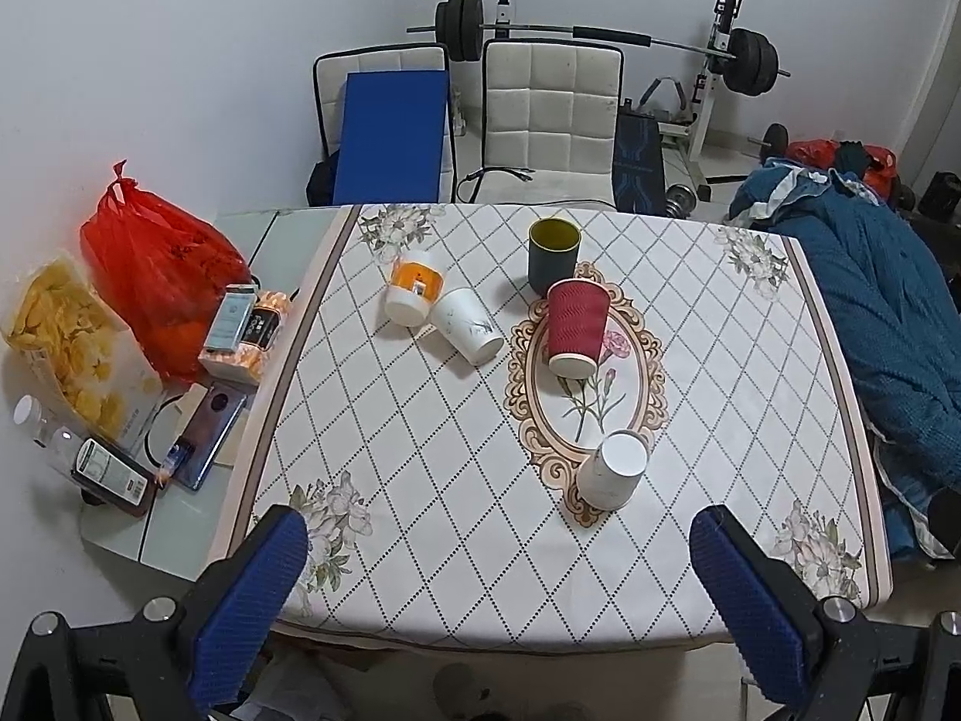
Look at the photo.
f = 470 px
**Question:** Reading the photo right to left like a line of Arabic text, do you come to the snack bag at (x=90, y=352) after or before the photo's centre?
**Answer:** After

**Question:** When the red cup at (x=576, y=300) and the orange-and-white cup at (x=417, y=278) are slid together sideways, which edge of the orange-and-white cup at (x=417, y=278) makes contact, left or right?
**Answer:** Right

**Question:** To help someone find the orange-and-white cup at (x=417, y=278), should I tell them to look right of the red cup at (x=576, y=300) in the image?
**Answer:** No

